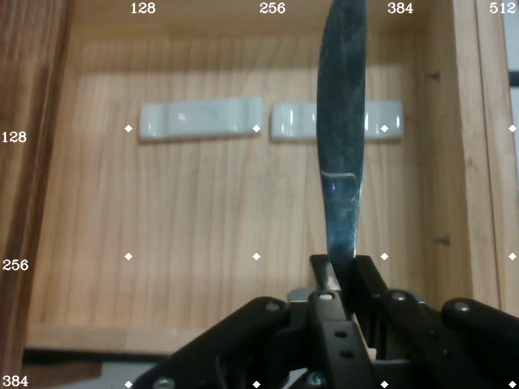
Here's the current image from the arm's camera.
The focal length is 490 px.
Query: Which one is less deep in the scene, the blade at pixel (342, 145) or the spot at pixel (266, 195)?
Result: the blade at pixel (342, 145)
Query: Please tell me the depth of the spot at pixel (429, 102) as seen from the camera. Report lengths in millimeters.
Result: approx. 419 mm
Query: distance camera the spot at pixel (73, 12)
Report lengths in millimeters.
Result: approx. 386 mm
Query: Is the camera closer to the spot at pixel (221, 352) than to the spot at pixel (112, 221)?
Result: yes
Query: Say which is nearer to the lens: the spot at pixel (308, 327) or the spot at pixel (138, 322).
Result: the spot at pixel (308, 327)
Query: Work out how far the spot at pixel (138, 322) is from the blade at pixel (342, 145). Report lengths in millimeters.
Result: approx. 304 mm
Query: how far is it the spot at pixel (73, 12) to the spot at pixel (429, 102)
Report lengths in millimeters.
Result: approx. 298 mm
